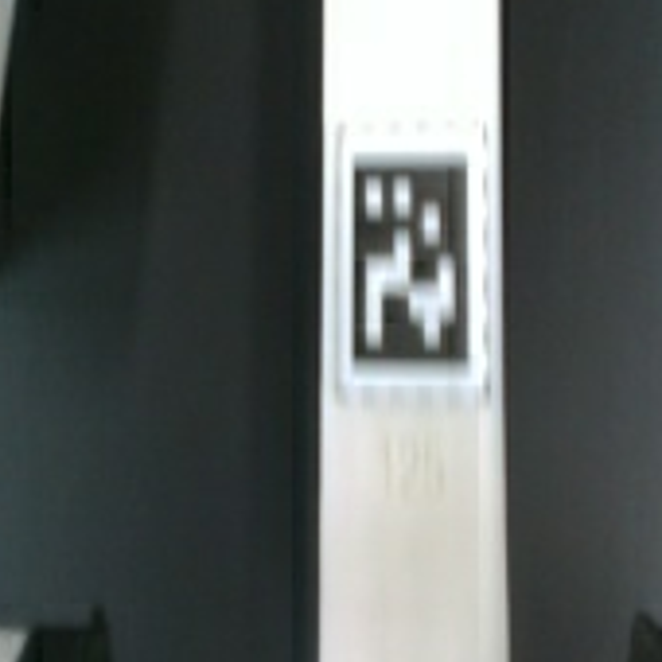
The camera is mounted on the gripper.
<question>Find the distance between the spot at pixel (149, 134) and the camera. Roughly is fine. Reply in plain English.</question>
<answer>Estimated at 14 centimetres.</answer>
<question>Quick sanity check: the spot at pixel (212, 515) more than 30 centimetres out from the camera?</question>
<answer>no</answer>
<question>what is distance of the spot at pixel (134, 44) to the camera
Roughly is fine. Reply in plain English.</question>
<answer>The spot at pixel (134, 44) sits about 14 centimetres away.</answer>
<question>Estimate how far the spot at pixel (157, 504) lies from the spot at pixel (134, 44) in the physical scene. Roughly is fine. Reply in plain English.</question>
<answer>Approximately 6 centimetres.</answer>
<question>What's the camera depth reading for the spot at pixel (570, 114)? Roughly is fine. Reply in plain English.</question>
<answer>I'd say 14 centimetres.</answer>
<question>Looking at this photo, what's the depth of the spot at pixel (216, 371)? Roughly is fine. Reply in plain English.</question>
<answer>The depth is 14 centimetres.</answer>
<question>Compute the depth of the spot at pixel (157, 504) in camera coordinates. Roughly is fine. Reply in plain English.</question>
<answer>About 13 centimetres from the camera.</answer>
